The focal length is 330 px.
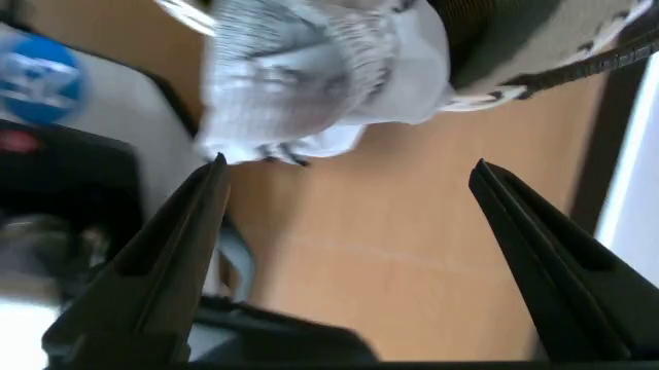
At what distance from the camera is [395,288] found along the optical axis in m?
0.79

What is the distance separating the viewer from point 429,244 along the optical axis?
0.78 metres

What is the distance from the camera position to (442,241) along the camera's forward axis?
78.7cm

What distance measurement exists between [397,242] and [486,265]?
244mm

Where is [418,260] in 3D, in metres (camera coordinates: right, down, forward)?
(0.214, 0.174, 0.787)

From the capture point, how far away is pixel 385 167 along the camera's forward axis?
2.383 feet

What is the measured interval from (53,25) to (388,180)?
680 mm

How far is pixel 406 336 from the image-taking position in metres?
0.82

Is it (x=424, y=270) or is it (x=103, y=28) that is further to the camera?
(x=424, y=270)

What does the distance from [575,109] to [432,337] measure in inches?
25.34

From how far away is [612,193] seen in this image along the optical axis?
751 mm

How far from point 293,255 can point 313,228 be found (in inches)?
2.88

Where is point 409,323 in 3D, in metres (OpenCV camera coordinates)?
(0.200, 0.335, 0.817)

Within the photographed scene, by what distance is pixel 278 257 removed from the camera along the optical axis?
0.72m

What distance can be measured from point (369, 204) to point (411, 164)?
126 millimetres

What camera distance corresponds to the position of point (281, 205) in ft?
2.29

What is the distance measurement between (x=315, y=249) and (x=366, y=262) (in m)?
0.12

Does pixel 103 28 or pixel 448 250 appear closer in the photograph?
pixel 103 28

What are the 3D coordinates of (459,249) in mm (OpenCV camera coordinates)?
(316, 150, 799)

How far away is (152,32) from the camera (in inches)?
23.24
